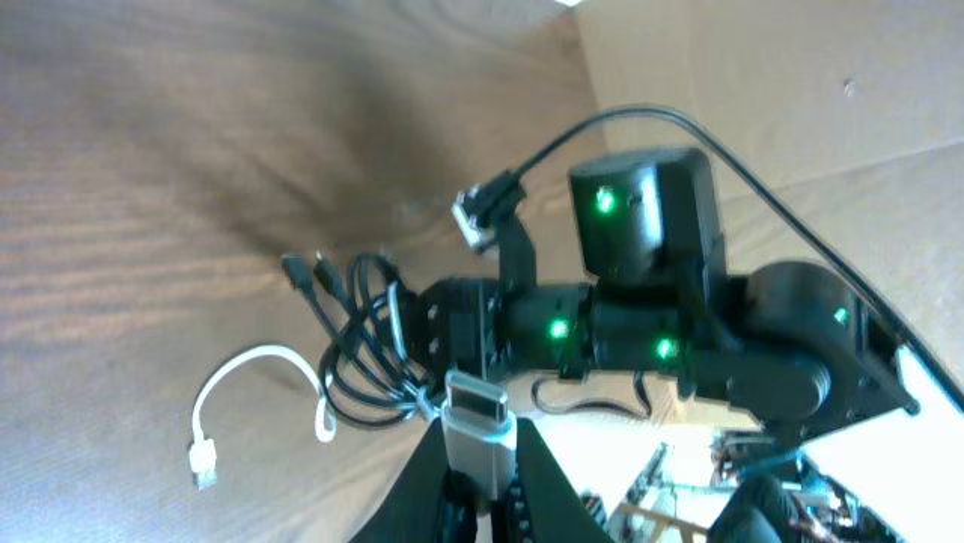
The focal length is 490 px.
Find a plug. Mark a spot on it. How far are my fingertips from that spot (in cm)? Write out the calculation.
Where the fingertips would meet: pixel (480, 445), depth: about 9.5 cm
Plug: pixel (202, 454), depth: about 32.8 cm
Ahead = object depth - fingertip depth = 32.8 - 9.5 = 23.3 cm
Right of the fingertips: about -19.0 cm
Down from the fingertips: about 8.9 cm
Total distance = sqrt(ahead^2 + right^2 + down^2) = sqrt(23.3^2 + (-19.0)^2 + 8.9^2) = 31.4 cm
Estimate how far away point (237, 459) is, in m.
0.344
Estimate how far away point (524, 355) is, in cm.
29.4
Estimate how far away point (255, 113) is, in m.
0.394
